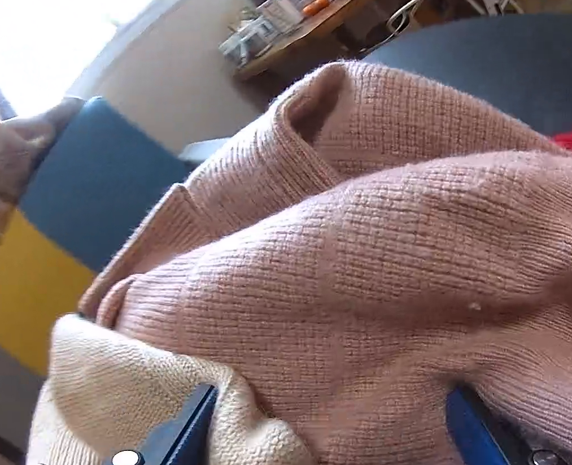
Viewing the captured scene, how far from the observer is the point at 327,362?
0.326 ft

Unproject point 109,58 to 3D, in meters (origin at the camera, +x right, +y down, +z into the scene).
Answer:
(-0.616, -0.616, 0.980)

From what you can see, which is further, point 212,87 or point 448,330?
point 212,87

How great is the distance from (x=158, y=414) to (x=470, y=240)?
0.371ft

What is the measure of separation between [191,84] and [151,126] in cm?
19.8

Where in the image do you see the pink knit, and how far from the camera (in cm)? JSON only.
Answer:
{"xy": [420, 263], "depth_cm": 8.5}

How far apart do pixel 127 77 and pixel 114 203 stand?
1.591ft

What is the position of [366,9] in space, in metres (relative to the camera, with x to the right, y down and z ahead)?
(0.191, -0.630, 0.808)

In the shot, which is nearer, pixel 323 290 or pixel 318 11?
pixel 323 290

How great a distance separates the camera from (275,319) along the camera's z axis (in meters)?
0.10

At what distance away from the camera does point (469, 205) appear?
3.25 inches

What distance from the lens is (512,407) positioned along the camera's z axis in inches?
2.76

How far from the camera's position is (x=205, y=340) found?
0.358 ft

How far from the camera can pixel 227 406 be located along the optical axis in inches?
3.60

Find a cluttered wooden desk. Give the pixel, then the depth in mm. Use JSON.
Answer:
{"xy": [313, 26], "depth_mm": 783}

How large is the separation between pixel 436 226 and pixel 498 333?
0.04 metres

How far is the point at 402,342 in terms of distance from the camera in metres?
0.10

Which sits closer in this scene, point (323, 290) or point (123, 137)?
point (323, 290)

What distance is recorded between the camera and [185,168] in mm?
900
